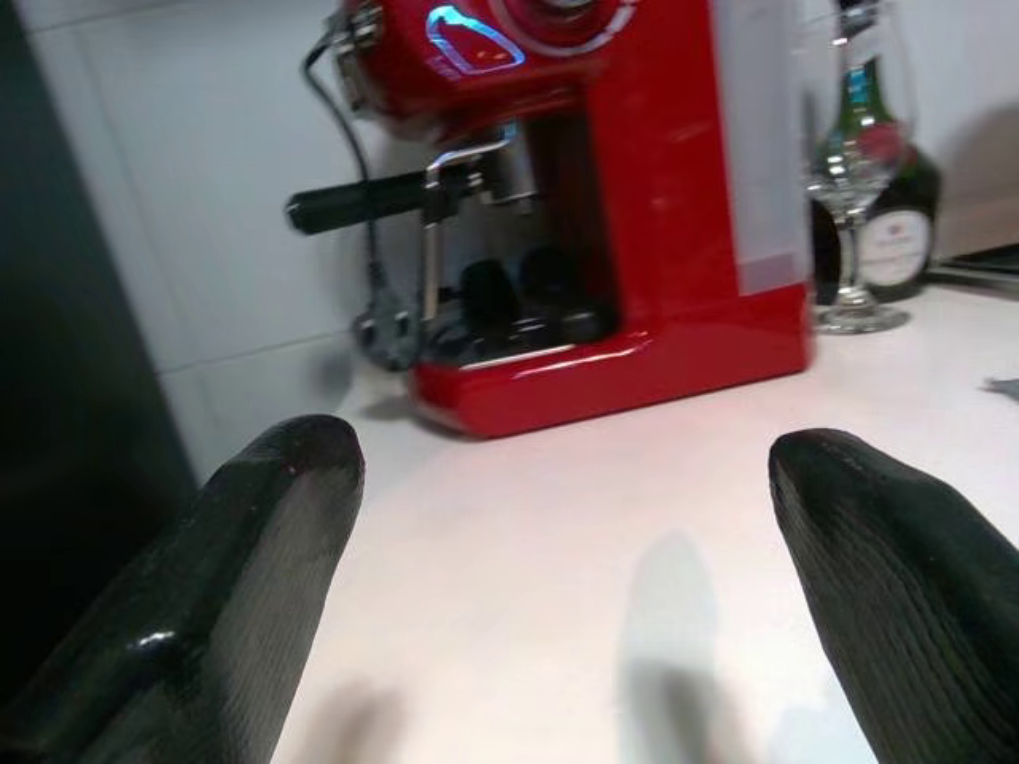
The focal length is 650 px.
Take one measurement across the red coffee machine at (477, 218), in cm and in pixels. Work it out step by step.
Physical size: about 31.6 cm
Edge pixels: (290, 218), (803, 218)
Apparent size = 803 - 290 = 513 px
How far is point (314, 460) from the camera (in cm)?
8.3
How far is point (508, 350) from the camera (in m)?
0.399
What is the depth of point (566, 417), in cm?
37.5
